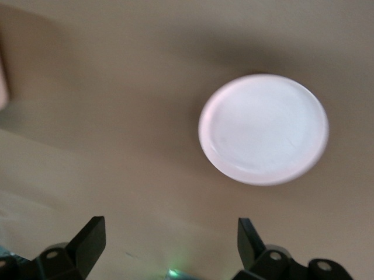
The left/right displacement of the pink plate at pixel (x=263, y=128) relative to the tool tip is 13.0 centimetres right.
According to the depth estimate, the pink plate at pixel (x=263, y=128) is 35.5 centimetres from the camera.
